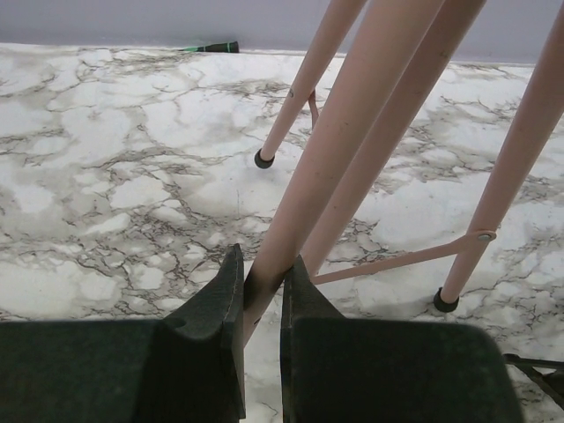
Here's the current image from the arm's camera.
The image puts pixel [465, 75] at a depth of 20in.
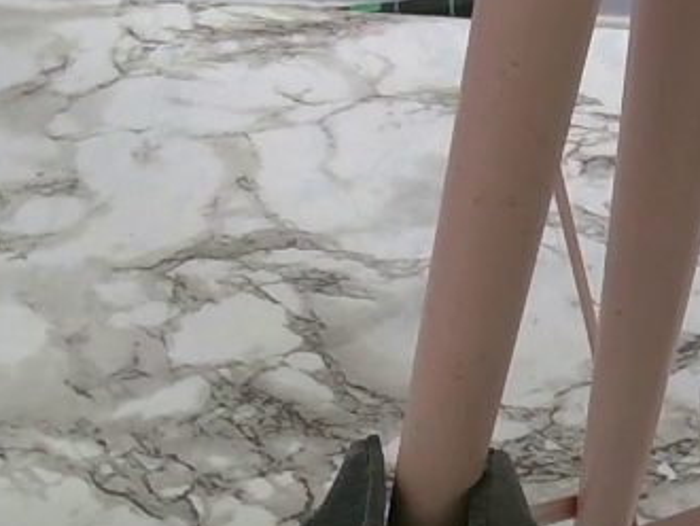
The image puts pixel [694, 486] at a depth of 13in.
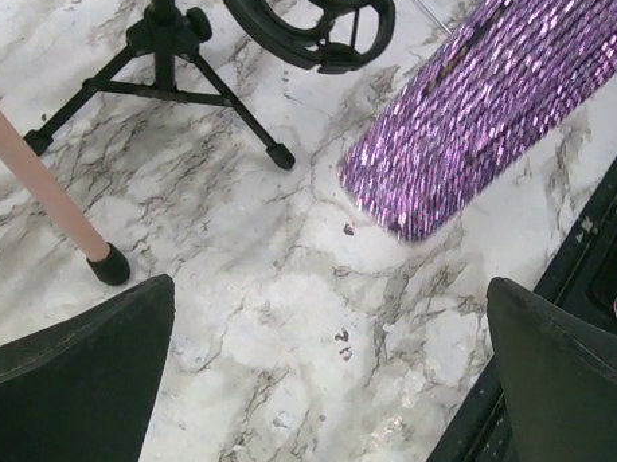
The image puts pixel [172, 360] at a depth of 13in.
